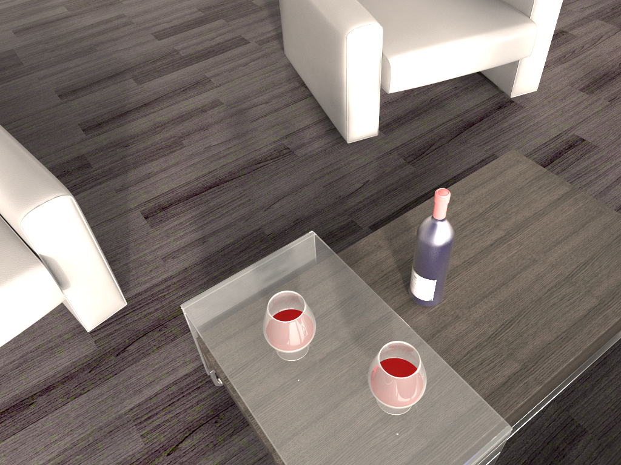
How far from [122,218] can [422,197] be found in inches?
44.7

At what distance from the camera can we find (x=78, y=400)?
1525mm

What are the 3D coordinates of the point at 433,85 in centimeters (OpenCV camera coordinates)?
(58, -60, 256)

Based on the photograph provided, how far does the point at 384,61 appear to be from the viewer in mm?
1997

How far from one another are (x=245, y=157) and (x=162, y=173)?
13.6 inches

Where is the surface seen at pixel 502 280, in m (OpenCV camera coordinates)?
(0.51, 0.18, 1.43)

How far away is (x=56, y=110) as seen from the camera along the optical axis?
2.58 m

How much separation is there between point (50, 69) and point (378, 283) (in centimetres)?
231

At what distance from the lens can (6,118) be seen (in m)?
2.55

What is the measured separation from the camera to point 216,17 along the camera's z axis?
3.18 meters

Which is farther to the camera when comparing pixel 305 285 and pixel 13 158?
pixel 13 158

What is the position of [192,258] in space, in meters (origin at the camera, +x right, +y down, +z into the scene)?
(-0.41, 0.16, 1.88)

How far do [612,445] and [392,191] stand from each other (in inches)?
42.1

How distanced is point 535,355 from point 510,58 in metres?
1.31

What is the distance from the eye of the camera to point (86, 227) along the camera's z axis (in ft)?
4.76

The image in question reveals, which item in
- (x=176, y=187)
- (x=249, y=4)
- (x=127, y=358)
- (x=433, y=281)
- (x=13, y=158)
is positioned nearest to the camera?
(x=433, y=281)

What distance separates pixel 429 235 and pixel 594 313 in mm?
507

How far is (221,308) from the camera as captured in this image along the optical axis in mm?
1299

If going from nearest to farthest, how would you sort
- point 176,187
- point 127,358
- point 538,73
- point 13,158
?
point 13,158 < point 127,358 < point 176,187 < point 538,73

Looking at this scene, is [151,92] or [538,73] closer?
[538,73]

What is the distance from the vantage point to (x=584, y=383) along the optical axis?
1481 millimetres

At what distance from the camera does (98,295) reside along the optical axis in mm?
1588

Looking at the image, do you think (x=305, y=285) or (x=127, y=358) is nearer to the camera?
(x=305, y=285)
